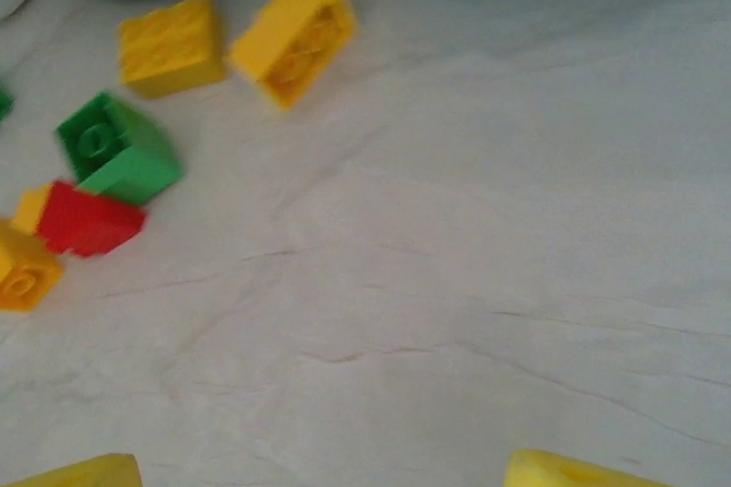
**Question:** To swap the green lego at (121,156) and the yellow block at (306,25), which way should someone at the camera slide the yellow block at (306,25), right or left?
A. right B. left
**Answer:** B

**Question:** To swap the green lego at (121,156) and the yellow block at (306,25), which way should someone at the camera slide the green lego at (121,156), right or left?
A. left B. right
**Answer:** B

